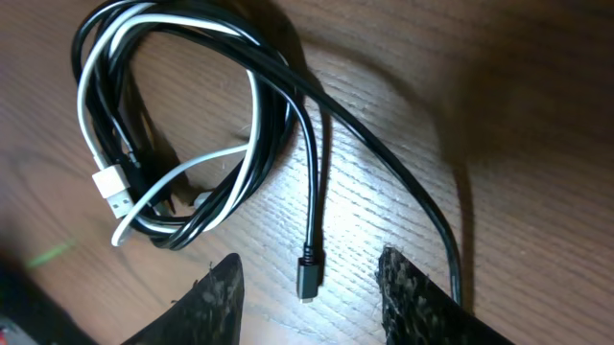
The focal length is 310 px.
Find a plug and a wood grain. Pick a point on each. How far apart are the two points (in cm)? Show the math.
Plug: at (109, 178), depth ~ 15.6 cm
Wood grain: at (474, 78), depth ~ 10.3 cm
Offset across the image ~ 15.8 cm
Depth offset = 15.6 - 10.3 = 5.3 cm
Distance = sqrt(offset across the image**2 + depth offset**2) = sqrt(15.8**2 + 5.3**2) = 16.7 cm
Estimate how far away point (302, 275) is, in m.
0.151
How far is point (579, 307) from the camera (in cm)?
11.3
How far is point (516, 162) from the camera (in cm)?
10.6
